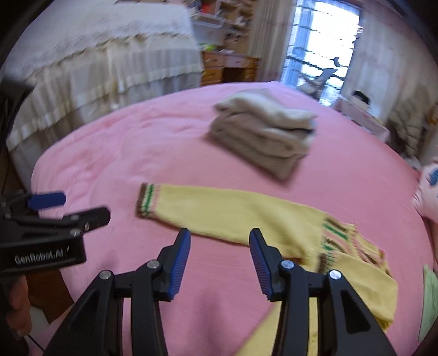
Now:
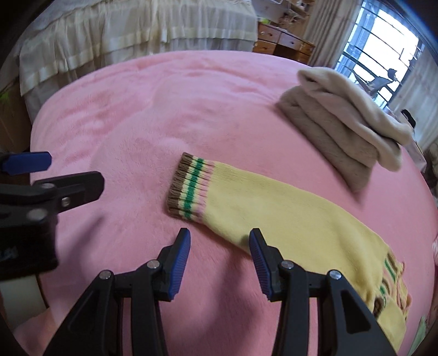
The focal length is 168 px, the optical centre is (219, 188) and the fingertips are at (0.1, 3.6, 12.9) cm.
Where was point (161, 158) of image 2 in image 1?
[131, 188]
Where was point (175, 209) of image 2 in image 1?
[139, 213]
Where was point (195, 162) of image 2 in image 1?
[149, 186]
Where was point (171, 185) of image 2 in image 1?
[137, 201]
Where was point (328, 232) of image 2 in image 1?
[248, 212]
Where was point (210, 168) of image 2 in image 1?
[159, 187]
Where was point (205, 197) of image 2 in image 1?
[157, 204]
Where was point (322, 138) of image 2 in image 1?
[244, 149]
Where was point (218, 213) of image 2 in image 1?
[164, 211]
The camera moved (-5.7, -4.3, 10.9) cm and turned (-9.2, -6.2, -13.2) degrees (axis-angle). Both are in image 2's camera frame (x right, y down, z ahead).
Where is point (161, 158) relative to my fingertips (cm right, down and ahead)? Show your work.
Same point in image 1: (131, 188)
Lens distortion: too large to triangulate
Depth by eye ≈ 16.3 cm
Right of the camera ≈ -6.0 cm
Down from the camera ≈ -3.0 cm
From the fingertips = (right, down, depth) - fingertips = (-6.0, -3.0, 16.3) - (0.1, 3.6, 12.9) = (-6.1, -6.6, 3.4) cm
Would closing now pinch that exact spot? no
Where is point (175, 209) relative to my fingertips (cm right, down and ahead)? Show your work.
Same point in image 1: (139, 213)
Lens distortion: small
Without the rotation = (139, 213) rotated by (9.2, 6.2, 13.2) degrees = (160, 170)
Parallax in y = 170 - 209 = -39 px
Pixels from centre = 170 - 188 = -18 px
Depth = (focal length · move down - pixels from centre · move ahead) / parallax = (168 · (-4.3) - (-18) · 10.9) / (-39) = (-722.4 - (-196.2)) / (-39) = -526.2 / (-39) = 13.5 cm
Right of the camera ≈ -3.7 cm
Down from the camera ≈ 1.7 cm
From the fingertips = (right, down, depth) - fingertips = (-3.7, 1.7, 13.5) - (0.1, 3.6, 12.9) = (-3.8, -1.9, 0.6) cm
Would closing now pinch that exact spot? maybe
